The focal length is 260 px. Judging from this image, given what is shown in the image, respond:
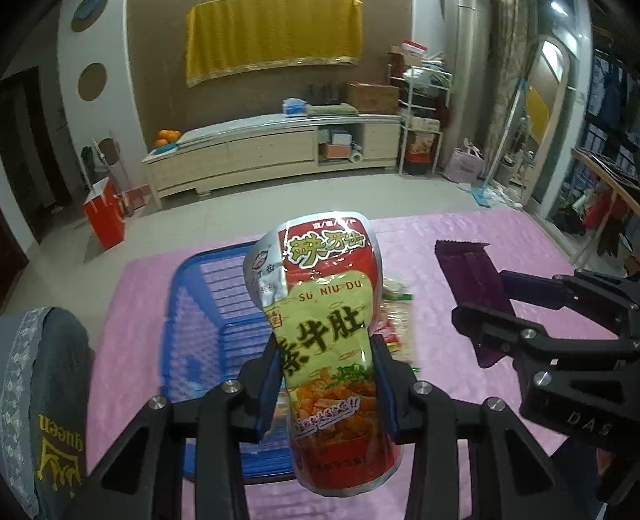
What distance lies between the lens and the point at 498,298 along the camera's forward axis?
12.6cm

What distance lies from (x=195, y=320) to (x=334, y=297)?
254 mm

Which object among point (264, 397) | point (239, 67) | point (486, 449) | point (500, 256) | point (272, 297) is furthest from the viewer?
point (239, 67)

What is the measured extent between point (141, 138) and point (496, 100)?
2614 millimetres

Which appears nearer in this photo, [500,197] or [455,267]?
[455,267]

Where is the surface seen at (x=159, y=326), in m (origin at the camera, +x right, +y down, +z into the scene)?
(-0.270, 0.108, 0.354)

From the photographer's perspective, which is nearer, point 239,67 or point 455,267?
point 455,267

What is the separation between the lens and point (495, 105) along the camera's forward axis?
1.290m

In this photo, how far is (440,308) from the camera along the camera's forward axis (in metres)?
0.376

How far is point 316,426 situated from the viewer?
0.271ft

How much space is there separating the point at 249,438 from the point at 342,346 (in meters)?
0.050

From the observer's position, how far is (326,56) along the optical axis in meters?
1.269

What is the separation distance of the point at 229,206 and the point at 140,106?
1099 mm

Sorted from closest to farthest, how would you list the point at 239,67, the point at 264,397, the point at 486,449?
the point at 486,449 → the point at 264,397 → the point at 239,67

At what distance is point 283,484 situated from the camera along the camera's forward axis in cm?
20.0

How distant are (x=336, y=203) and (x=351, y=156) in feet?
1.420

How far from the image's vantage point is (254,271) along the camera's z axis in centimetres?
12.7

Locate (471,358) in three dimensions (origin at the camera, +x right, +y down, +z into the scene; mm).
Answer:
(225, 144, 307)

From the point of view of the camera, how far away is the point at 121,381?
0.274 meters

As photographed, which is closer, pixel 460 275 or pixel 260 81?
pixel 460 275

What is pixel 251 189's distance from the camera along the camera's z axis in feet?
5.016

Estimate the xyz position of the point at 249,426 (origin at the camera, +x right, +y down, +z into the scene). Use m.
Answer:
(-0.021, 0.049, 0.061)

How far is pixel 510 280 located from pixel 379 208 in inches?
50.42
